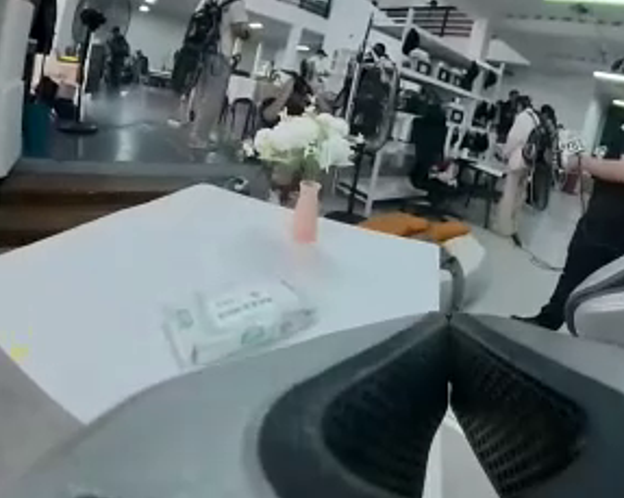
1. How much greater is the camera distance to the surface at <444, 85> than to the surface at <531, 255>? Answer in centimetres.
40 cm
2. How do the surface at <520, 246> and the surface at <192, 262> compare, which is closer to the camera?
The surface at <192, 262>
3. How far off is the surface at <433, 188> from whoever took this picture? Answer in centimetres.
316 cm
